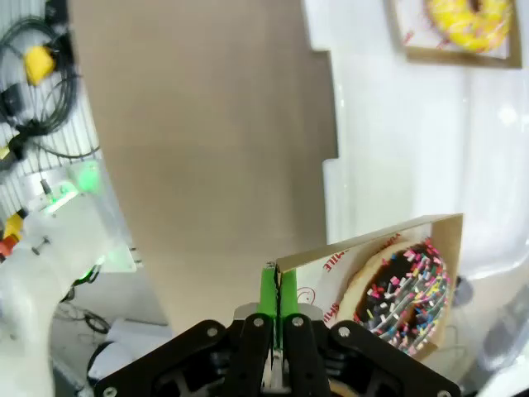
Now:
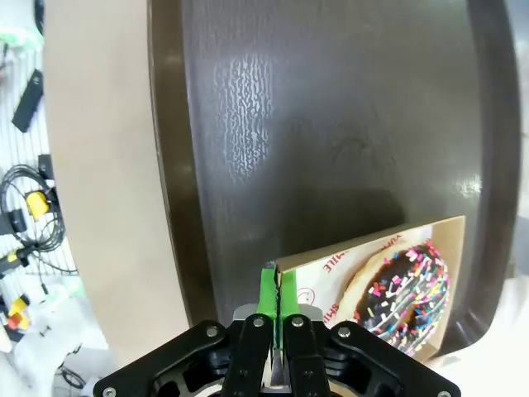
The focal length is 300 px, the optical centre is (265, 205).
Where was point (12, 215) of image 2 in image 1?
[7, 93]
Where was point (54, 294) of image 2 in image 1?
[58, 195]
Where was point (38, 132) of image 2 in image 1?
out of view
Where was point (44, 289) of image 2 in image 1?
[44, 188]
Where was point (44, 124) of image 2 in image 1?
out of view
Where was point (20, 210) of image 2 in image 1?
[17, 84]
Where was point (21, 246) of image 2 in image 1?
[17, 132]
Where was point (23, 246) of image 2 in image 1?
[19, 133]
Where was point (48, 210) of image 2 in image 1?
[54, 67]
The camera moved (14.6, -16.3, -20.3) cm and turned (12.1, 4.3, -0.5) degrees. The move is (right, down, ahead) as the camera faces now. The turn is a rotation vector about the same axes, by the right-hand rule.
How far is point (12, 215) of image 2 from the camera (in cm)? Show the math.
In image 1: (7, 93)
Lens distortion: too large to triangulate
Depth ~ 58.9 cm
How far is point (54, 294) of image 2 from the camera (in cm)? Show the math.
In image 1: (58, 195)
Lens distortion: too large to triangulate
Depth ~ 61.9 cm
